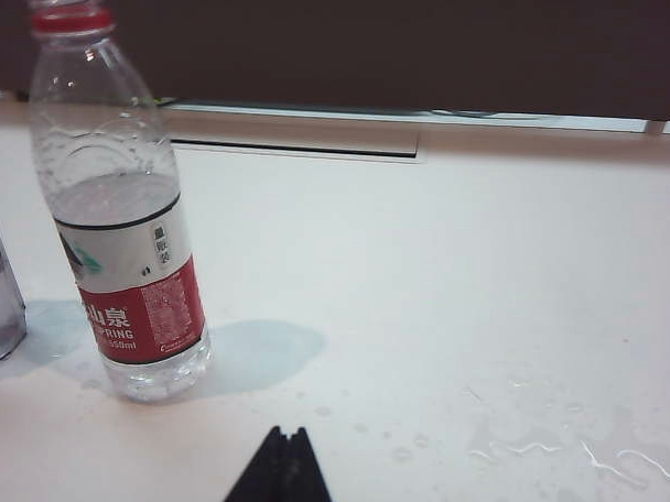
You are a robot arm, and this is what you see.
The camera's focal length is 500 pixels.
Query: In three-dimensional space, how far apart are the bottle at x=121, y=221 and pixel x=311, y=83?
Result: That's roughly 541 mm.
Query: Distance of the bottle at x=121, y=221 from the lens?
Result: Looks like 246 mm.
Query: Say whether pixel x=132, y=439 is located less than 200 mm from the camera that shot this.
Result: No
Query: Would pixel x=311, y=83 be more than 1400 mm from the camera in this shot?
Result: No
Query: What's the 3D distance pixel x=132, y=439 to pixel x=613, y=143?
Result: I get 691 mm.
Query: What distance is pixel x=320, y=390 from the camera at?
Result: Approximately 322 mm.
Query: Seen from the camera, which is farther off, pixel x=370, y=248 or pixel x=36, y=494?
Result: It's pixel x=370, y=248.
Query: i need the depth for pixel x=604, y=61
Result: Depth: 659 mm.
